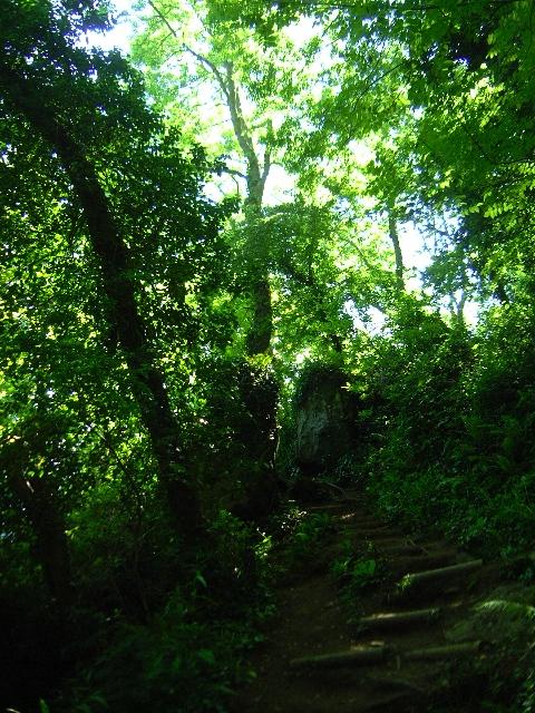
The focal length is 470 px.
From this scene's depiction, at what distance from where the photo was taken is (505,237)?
1043cm

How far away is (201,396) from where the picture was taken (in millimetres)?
7020

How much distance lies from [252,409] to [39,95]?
7.74 m

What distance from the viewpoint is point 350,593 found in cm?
614

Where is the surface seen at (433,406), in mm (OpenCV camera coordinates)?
(3559, 1067, 10023)

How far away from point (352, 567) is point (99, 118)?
7.70m

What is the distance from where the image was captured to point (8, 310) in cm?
596

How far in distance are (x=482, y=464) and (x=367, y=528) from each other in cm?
238

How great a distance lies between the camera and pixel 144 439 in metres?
6.31

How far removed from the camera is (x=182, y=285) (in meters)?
7.11

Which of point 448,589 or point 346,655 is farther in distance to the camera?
point 448,589

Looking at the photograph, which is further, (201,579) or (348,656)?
(201,579)

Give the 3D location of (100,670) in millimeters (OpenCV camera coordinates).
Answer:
(-1452, 2734, 4062)

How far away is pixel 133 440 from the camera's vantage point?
6.23 m

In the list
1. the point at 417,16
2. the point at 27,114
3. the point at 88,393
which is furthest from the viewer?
the point at 27,114

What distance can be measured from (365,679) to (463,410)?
19.7ft

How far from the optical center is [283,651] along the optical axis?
5.12m

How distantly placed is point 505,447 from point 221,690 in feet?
17.5

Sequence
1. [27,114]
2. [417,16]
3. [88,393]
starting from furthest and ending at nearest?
[27,114], [88,393], [417,16]

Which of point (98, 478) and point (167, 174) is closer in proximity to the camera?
point (98, 478)

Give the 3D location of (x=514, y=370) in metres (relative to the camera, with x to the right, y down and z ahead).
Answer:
(4.53, 0.26, 8.55)

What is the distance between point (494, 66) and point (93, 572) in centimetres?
757

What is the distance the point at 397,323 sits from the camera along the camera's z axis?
13.3 m
